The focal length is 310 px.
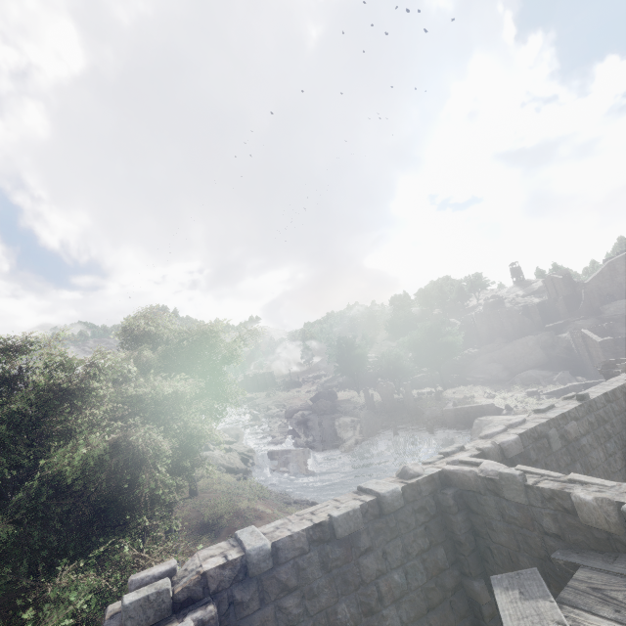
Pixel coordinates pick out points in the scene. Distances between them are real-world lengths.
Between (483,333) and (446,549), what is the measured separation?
226ft

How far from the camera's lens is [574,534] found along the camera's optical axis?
14.8 ft

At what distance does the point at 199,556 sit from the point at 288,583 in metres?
1.40

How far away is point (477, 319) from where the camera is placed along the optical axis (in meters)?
66.7

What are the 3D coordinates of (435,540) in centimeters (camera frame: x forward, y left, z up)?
(589, -231, -428)

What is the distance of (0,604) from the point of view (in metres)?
5.20

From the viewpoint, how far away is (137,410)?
1009cm

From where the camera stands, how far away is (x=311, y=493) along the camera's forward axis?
29078 mm

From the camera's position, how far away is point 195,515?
17609 millimetres

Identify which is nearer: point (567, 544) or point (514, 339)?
point (567, 544)

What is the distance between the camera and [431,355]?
58.3 metres

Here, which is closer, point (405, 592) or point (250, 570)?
point (250, 570)

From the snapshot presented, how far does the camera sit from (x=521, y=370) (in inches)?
2259

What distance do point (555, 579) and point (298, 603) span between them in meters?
3.93

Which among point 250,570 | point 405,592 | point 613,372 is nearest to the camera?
point 250,570

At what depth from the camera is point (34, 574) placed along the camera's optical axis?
647 cm

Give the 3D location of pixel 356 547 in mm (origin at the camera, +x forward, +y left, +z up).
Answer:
(5246, -730, -3926)

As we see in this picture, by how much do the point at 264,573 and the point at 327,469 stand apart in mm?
38203

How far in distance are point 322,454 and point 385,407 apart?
40.4 feet

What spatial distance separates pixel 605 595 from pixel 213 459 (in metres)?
35.4

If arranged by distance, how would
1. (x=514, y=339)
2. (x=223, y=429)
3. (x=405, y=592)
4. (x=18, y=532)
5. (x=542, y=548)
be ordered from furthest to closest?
(x=514, y=339), (x=223, y=429), (x=18, y=532), (x=405, y=592), (x=542, y=548)

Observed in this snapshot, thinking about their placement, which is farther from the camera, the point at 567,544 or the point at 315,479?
the point at 315,479

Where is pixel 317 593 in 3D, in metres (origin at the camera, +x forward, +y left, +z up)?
(4.80, -0.07, -4.30)
